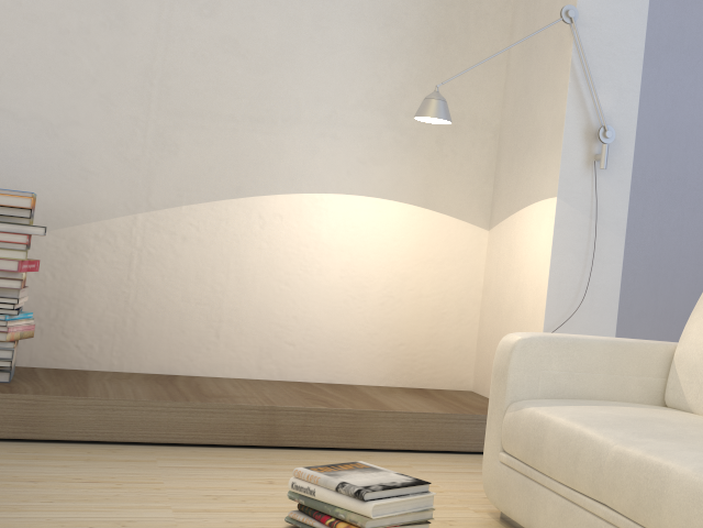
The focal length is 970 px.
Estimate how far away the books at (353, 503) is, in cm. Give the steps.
Edges: (291, 488), (434, 504)
Actual span ~ 39.0 cm
Span in the image = sqrt((434 - 291)**2 + (504 - 488)**2) = 144 px
Distance = focal length * actual span / span in the image = 970 * 39.0 / 144 = 262.7 cm
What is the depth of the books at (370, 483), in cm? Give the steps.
Edges: (294, 471), (429, 485)
Actual span ~ 36.9 cm
Span in the image = sqrt((429 - 294)**2 + (485 - 471)**2) = 136 px
Distance = focal length * actual span / span in the image = 970 * 36.9 / 136 = 263.2 cm
